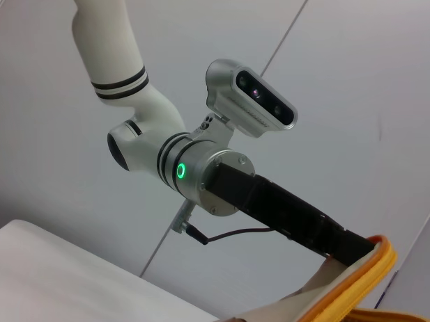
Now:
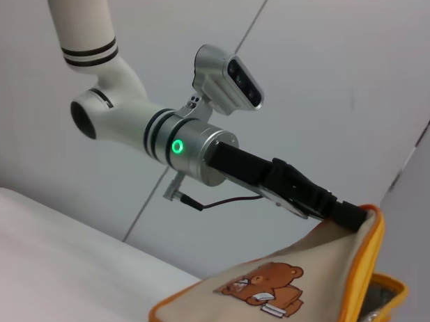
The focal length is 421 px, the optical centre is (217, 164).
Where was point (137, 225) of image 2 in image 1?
[154, 260]
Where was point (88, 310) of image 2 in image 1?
out of view
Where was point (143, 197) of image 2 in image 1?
[161, 231]
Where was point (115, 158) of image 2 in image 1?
[133, 190]
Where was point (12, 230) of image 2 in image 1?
[24, 265]
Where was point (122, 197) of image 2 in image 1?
[139, 231]
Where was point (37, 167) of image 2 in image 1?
[56, 199]
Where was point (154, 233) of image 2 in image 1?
[171, 269]
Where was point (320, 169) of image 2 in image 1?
[346, 205]
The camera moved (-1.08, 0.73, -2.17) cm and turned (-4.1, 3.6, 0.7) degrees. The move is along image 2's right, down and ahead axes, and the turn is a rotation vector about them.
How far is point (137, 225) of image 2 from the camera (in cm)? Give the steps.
In image 1: (154, 260)
Lens distortion: small
Corrected for the turn = (154, 260) rotated by (4.1, -3.6, -0.7) degrees = (129, 231)
Parallax in x = 129 - 137 = -8 px, too small to triangulate
Estimated depth ~ 78.2 cm
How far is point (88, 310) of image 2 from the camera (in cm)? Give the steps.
In image 1: out of view, so can't triangulate
Estimated depth ~ 46.4 cm
